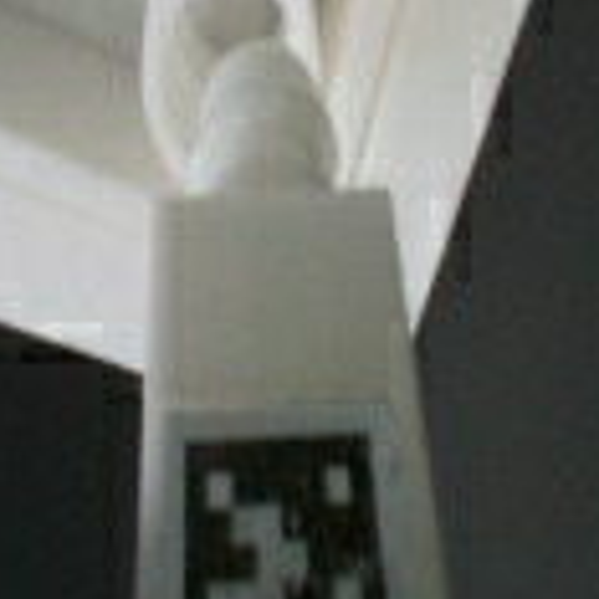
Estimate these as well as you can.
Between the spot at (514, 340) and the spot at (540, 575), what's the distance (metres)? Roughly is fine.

0.06 metres

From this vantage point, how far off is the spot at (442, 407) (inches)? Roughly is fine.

9 inches

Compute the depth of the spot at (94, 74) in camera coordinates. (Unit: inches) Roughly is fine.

7 inches

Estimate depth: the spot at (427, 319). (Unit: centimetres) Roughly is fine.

21 centimetres

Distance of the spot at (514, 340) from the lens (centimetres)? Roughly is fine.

22 centimetres

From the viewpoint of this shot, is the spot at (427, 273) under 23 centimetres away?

Yes

